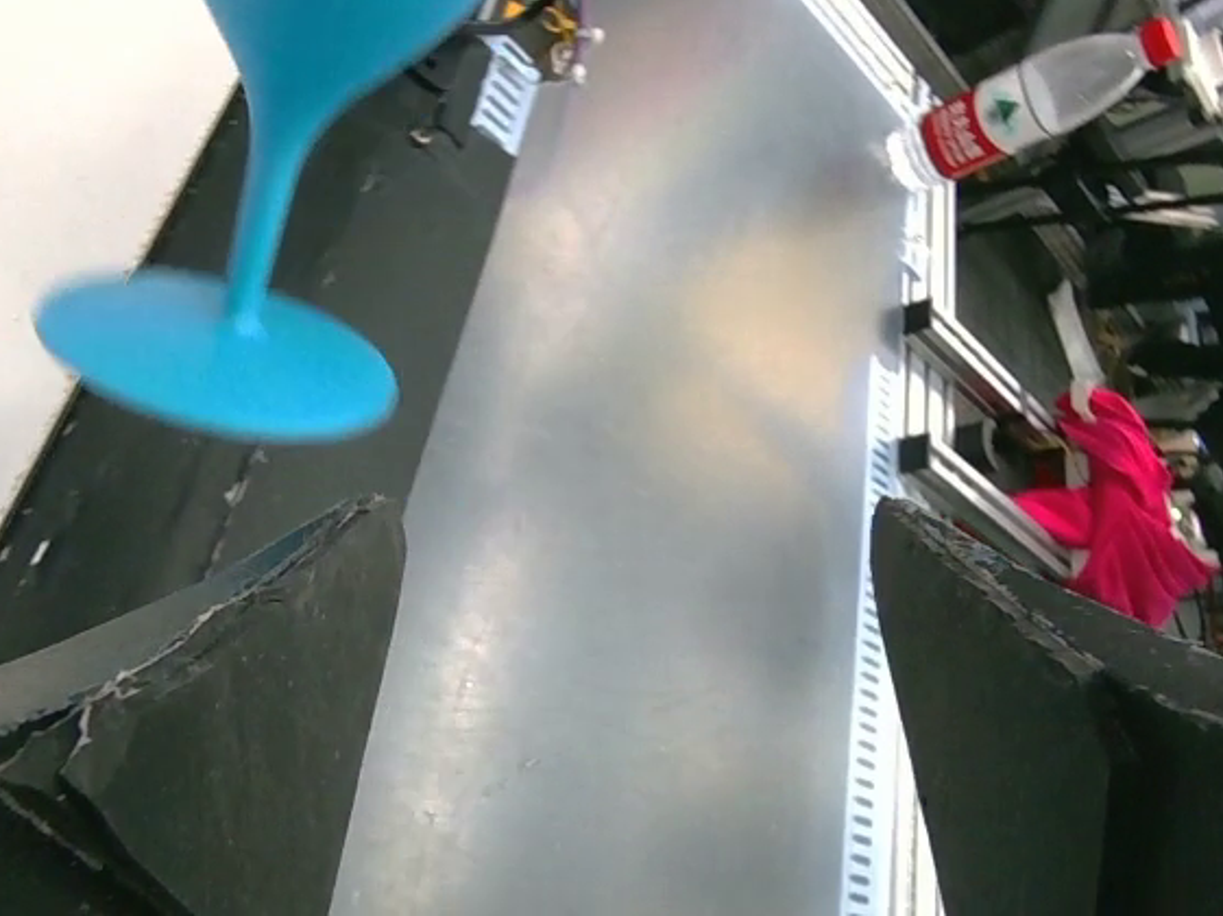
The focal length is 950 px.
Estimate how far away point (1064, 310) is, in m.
3.365
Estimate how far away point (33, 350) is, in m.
0.309
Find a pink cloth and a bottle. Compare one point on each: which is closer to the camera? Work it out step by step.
Pink cloth: pixel (1123, 502), depth ≈ 84.1 cm
Bottle: pixel (1036, 99), depth ≈ 74.6 cm
Depths: 74.6 < 84.1
Closer to the camera: bottle
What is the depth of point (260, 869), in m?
0.096
